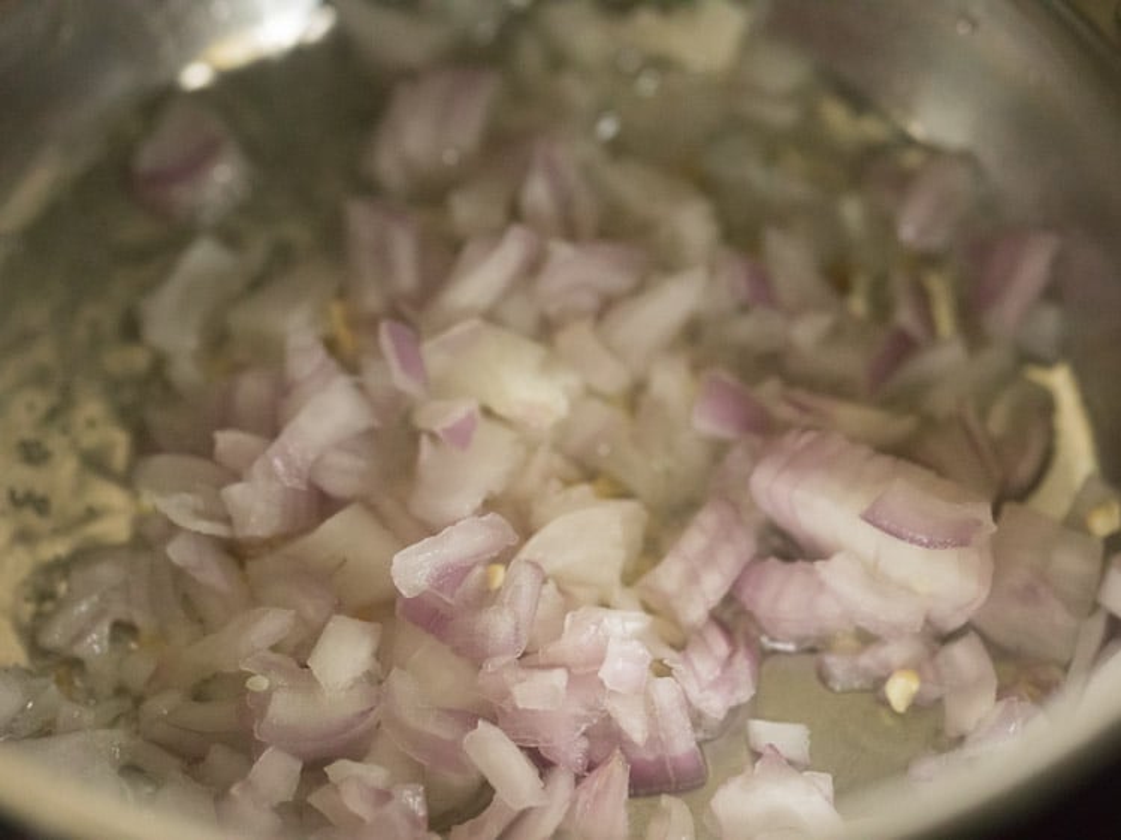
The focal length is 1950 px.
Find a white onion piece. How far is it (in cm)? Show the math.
Position in the image: (834, 522)
Edges: (766, 453), (987, 588)
Size in pixels = √((987 − 766)² + (588 − 453)²) = 259 px
True size ≈ 2.4 cm
Distance = focal length × true size / size in pixels = 1950 × 2.4 / 259 = 18.1 cm
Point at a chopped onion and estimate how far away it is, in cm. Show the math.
Position in the image: (701, 565)
Edges: (665, 613), (737, 511)
Size in pixels = √((737 − 665)² + (613 − 511)²) = 125 px
True size ≈ 1.2 cm
Distance = focal length × true size / size in pixels = 1950 × 1.2 / 125 = 18.7 cm
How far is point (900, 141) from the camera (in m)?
0.221
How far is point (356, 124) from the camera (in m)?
0.224
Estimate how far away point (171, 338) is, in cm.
20.3
